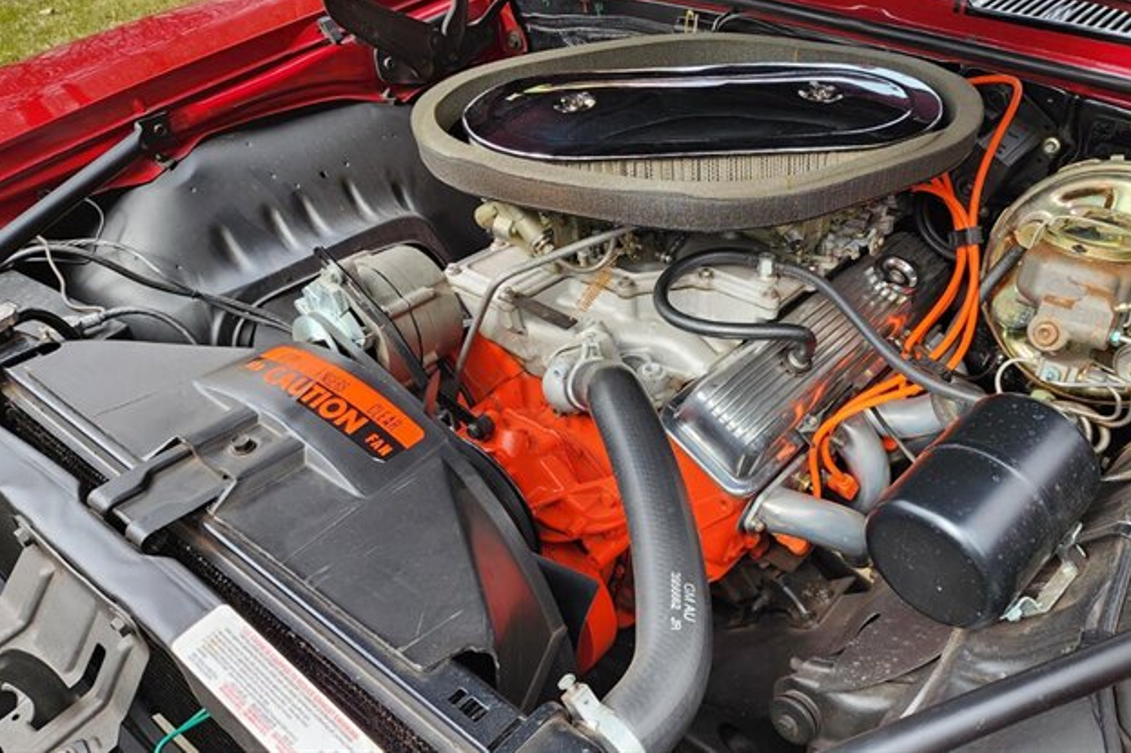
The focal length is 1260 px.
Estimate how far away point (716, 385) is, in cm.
123.1
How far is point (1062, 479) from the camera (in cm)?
101.3
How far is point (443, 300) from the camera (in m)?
1.354
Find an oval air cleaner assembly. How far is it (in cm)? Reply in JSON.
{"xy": [696, 127], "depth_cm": 125.7}
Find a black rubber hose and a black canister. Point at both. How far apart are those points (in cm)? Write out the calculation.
Black rubber hose: pixel (785, 331), depth ≈ 121.7 cm
Black canister: pixel (983, 508), depth ≈ 98.2 cm
Offset in the image plane ≈ 19.2 cm
Depth offset = 121.7 - 98.2 = 23.5 cm
Total distance = √(offset in the image plane² + depth offset²) = √(19.2² + 23.5²) = 30.3 cm
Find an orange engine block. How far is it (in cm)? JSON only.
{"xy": [585, 487], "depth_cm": 124.0}
